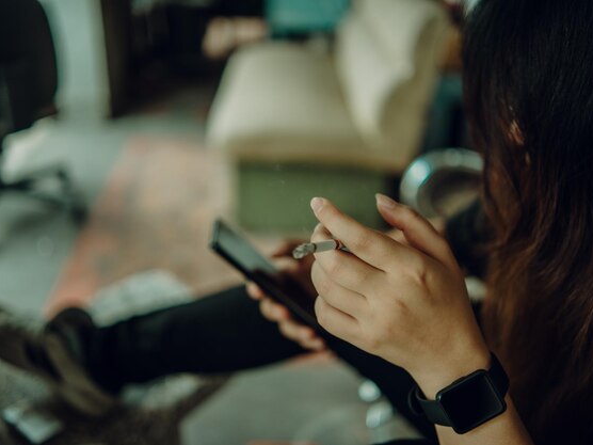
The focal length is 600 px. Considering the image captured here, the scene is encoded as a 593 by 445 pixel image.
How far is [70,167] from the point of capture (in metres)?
2.69

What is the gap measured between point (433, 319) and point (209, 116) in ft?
9.77

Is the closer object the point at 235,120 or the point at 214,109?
the point at 235,120

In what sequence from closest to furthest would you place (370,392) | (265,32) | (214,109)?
(370,392) < (214,109) < (265,32)

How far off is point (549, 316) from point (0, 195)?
205 cm

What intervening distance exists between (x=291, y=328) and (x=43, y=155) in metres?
2.27

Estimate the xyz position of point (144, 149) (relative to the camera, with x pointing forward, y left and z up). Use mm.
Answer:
(2922, 745, 355)

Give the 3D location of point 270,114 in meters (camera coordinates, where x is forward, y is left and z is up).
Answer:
(2.06, 0.09, 0.37)

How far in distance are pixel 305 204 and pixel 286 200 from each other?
3.88 ft

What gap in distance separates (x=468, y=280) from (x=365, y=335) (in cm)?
60

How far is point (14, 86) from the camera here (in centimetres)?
192

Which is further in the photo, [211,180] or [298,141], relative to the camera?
[211,180]

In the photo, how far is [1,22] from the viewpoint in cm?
193

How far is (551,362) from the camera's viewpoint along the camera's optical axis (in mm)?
753

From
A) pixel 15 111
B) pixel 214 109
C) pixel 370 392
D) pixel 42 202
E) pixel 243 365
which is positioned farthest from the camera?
pixel 214 109

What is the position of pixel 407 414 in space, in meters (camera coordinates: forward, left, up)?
(0.84, -0.16, -0.27)

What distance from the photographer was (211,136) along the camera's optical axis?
212 centimetres

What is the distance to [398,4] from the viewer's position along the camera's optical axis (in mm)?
2323

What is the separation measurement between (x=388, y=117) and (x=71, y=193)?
130 centimetres

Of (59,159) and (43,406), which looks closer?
(43,406)

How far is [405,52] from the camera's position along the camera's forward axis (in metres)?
1.97

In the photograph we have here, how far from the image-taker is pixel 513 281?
77 cm

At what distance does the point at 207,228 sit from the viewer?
2254mm
